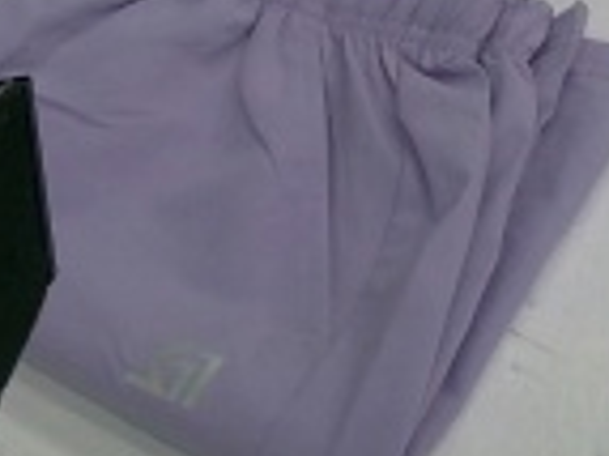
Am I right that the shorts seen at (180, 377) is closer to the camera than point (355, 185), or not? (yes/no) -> Yes
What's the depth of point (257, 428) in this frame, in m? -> About 0.214 meters
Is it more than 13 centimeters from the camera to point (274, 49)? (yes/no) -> Yes
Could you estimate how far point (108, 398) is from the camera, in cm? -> About 23.0 centimeters
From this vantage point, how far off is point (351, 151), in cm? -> About 27.3 centimeters
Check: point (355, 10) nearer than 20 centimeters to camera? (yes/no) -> No
